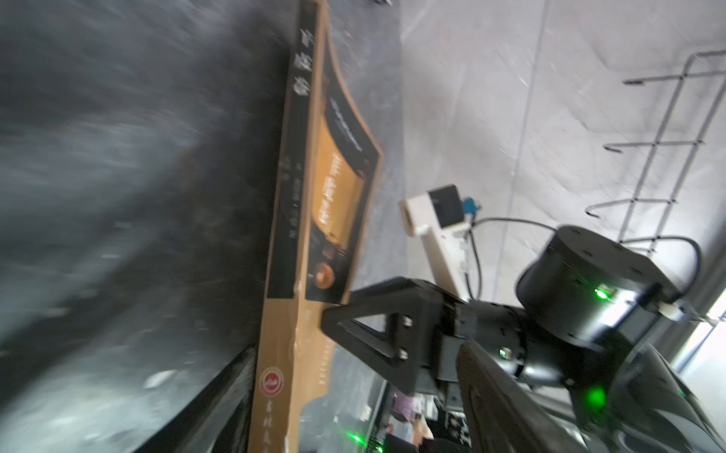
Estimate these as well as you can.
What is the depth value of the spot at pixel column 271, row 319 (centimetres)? Roughly 9.8 cm
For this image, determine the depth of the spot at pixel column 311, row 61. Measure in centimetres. Roughly 12.7 cm
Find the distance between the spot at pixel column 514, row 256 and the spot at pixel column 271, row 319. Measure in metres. Roughly 0.525 m
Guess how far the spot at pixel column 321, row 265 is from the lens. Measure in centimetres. Roughly 19.2 cm
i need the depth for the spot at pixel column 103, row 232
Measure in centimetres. Roughly 8.1 cm
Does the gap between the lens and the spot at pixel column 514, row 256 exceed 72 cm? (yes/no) No
